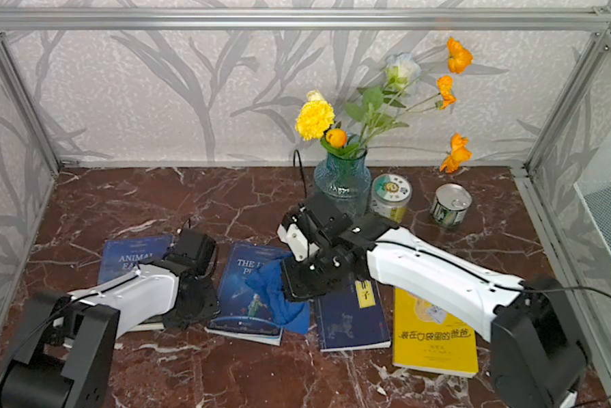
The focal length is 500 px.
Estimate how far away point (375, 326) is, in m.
0.945
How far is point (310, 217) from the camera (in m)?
0.729
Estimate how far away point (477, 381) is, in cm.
89.1
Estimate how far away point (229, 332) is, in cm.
93.9
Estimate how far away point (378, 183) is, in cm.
108.8
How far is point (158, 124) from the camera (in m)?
1.185
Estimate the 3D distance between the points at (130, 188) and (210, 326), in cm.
42.4
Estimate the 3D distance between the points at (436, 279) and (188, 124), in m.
0.780
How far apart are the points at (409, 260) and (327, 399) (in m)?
0.394
